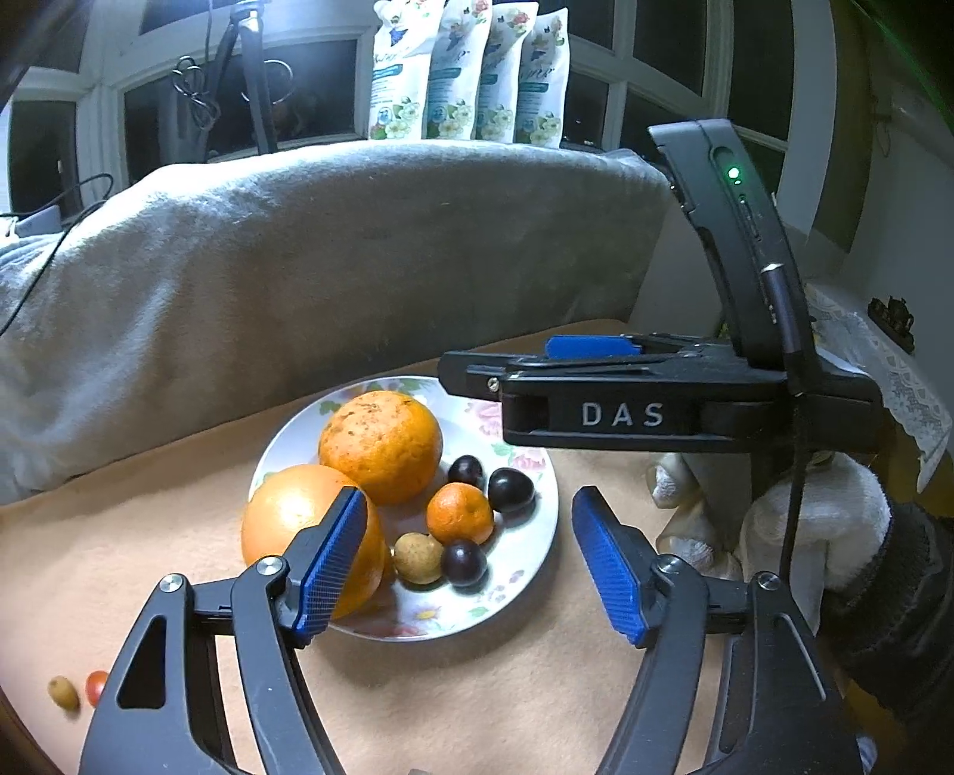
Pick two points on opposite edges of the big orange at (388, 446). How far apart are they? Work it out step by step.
Physical size ≈ 6.5 cm
Edge pixels: (338, 409), (432, 478)
Apparent size = √((432 − 338)² + (478 − 409)²) = 117 px
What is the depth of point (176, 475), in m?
0.202
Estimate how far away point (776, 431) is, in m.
0.070
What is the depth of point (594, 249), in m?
0.314
